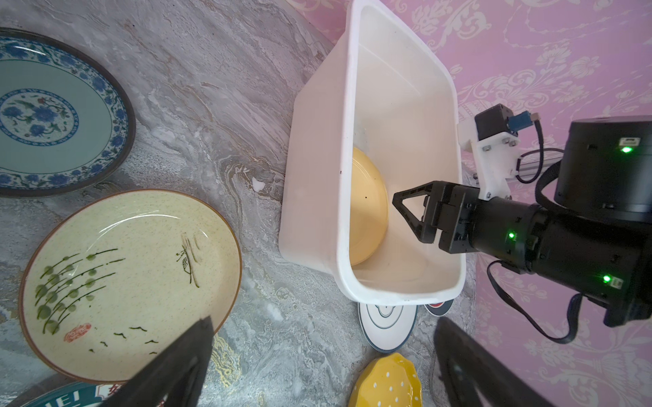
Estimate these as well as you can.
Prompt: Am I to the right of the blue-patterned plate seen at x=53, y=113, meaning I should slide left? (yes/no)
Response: Yes

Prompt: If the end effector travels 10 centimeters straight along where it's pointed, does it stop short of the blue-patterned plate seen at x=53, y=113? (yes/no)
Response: Yes

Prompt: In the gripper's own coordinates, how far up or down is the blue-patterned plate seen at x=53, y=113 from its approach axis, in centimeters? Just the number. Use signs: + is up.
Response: +5.7

